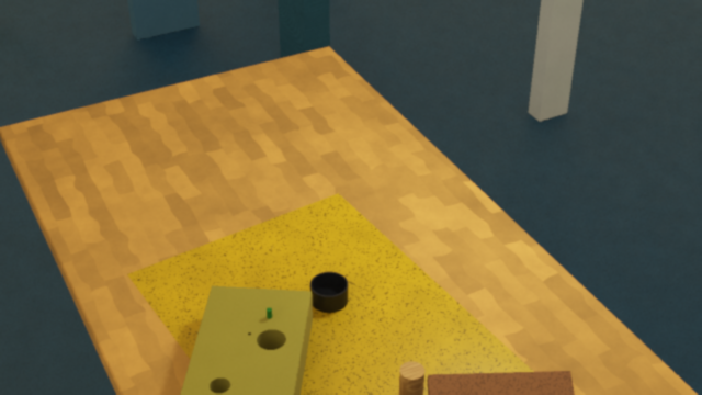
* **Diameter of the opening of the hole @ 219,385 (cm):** 2.2
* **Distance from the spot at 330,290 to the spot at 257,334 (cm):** 14.8
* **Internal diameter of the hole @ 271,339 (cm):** 3.3
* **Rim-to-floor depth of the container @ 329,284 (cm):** 2.0
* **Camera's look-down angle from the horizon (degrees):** 36
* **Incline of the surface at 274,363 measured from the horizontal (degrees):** 0
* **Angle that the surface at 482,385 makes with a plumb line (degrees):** 72
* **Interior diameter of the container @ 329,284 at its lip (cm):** 4.2
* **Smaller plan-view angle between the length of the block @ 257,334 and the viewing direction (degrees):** 5
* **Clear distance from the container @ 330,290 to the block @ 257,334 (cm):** 1.7
